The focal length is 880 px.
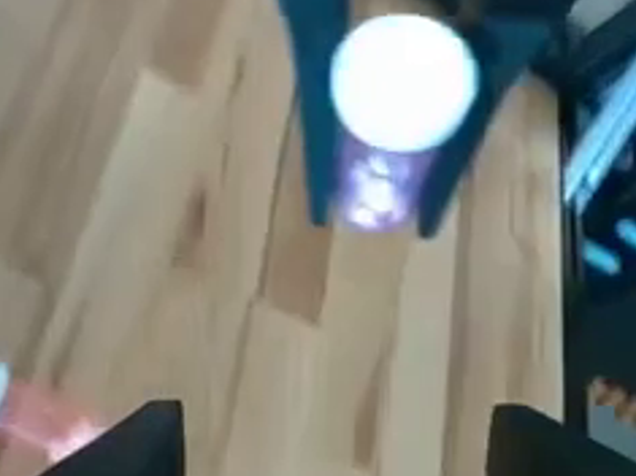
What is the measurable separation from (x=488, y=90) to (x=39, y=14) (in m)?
0.300

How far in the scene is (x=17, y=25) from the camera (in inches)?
16.94

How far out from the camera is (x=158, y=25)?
1.599 feet

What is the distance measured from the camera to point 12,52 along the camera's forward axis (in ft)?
1.380

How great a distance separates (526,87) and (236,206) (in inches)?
12.61

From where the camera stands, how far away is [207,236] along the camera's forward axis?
1.447 feet

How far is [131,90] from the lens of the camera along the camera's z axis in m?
0.454

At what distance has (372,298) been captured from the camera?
491 mm

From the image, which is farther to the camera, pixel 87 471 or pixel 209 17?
pixel 209 17

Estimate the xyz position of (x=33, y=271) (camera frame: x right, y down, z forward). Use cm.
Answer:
(-12.4, 1.5, 37.6)

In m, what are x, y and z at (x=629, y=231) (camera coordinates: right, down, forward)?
(0.279, -0.005, 0.805)

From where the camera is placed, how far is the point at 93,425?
0.360 meters

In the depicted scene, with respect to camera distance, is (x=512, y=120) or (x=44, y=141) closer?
(x=44, y=141)

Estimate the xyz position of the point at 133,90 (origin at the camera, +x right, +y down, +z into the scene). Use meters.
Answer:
(-0.096, -0.076, 0.456)

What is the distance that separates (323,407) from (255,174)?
132 millimetres

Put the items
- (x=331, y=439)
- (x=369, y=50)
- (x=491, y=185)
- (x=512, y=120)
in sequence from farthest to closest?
(x=512, y=120)
(x=491, y=185)
(x=331, y=439)
(x=369, y=50)

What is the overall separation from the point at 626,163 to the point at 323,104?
1.972ft

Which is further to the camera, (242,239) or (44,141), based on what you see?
(242,239)

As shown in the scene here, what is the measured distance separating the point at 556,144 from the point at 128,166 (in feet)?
1.212

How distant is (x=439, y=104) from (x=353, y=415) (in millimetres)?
284

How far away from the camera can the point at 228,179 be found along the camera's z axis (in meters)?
0.467

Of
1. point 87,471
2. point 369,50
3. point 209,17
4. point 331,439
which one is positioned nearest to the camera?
point 87,471

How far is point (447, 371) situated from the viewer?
50.1 centimetres
